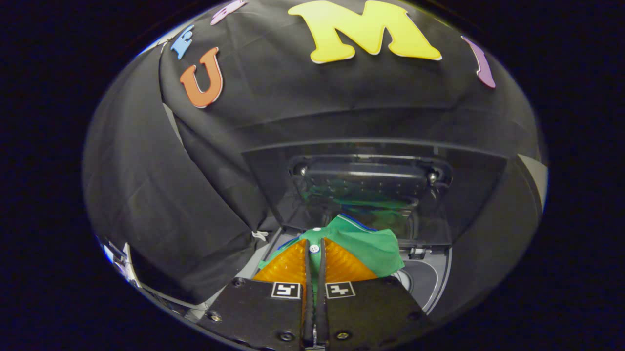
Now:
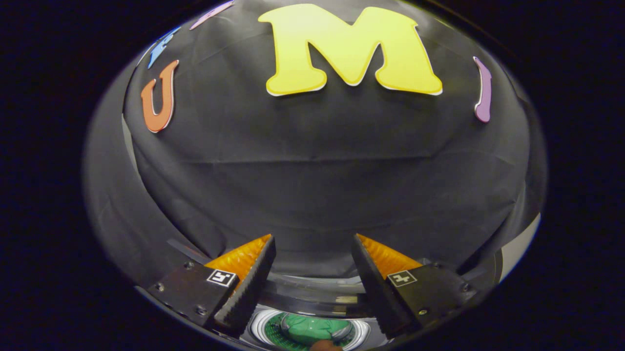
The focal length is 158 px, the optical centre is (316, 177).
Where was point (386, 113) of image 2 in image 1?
[404, 73]
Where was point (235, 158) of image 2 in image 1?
[286, 115]
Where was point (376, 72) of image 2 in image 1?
[388, 45]
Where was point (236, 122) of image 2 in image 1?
[286, 86]
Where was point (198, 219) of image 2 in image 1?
[243, 185]
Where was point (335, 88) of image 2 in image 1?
[362, 57]
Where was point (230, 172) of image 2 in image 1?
[282, 129]
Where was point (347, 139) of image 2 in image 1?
[378, 92]
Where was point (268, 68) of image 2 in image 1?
[309, 46]
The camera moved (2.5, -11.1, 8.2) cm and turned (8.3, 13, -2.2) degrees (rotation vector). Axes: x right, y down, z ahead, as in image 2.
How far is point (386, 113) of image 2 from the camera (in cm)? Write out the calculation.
Same point in image 1: (404, 73)
Lens distortion: too large to triangulate
Estimated depth ~ 27.8 cm
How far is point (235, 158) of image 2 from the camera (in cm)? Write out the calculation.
Same point in image 1: (286, 115)
Lens distortion: too large to triangulate
Estimated depth ~ 38.9 cm
